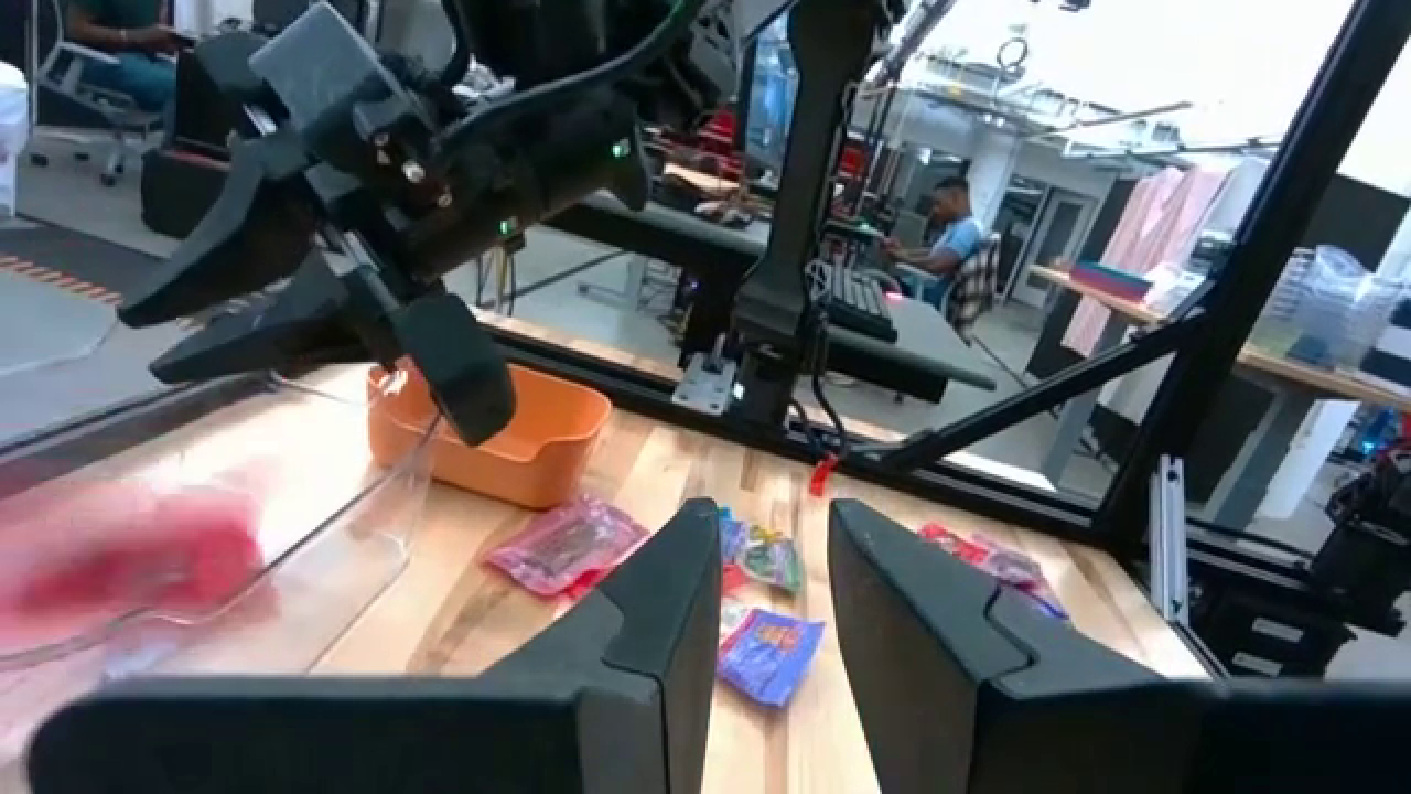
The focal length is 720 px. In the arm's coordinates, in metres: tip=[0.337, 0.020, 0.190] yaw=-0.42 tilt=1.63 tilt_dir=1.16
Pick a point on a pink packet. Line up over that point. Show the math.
Pink packet: pixel (576, 541)
Going straight down, the gripper lands: below the picture
Gap right in the picture ≈ -0.046 m
Gap up in the picture ≈ 0.302 m
Picture right, in the arm's axes = (cos(yaw), sin(yaw)) = (cos(-0.42), sin(-0.42)) = (0.913, -0.408)
Picture up, in the arm's axes = (-sin(yaw), cos(yaw)) = (0.408, 0.913)
Move = gap right · picture right + gap up · picture up = -0.046 · (0.913, -0.408) + 0.302 · (0.408, 0.913) = (0.081, 0.294) m
Goal = tip + move = (0.337, 0.020) + (0.081, 0.294) = (0.418, 0.314) m
Distance to move = √(0.081² + 0.294²) = 0.305 m
Lined up to begin with (within 0.02 m)? 0.305 ≥ 0.02, so no
